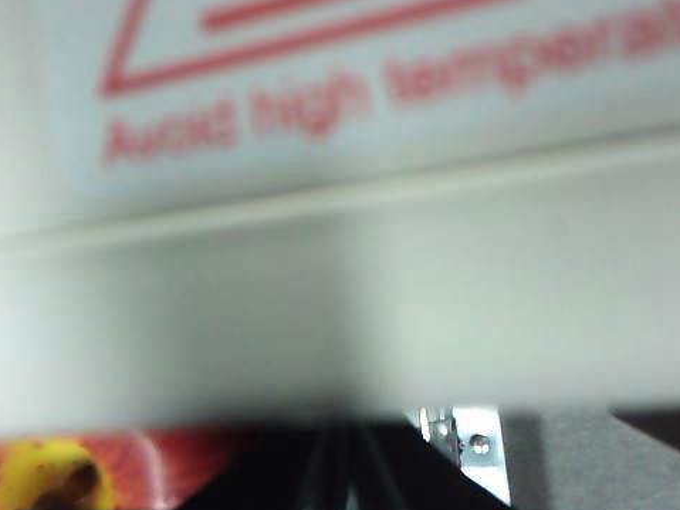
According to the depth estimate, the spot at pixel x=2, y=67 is 11 cm from the camera.
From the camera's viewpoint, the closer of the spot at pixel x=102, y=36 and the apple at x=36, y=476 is the spot at pixel x=102, y=36.
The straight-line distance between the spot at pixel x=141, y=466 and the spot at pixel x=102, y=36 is 8 cm.
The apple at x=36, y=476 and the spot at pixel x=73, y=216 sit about 5 cm from each other.
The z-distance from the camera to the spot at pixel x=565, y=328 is 9 cm.
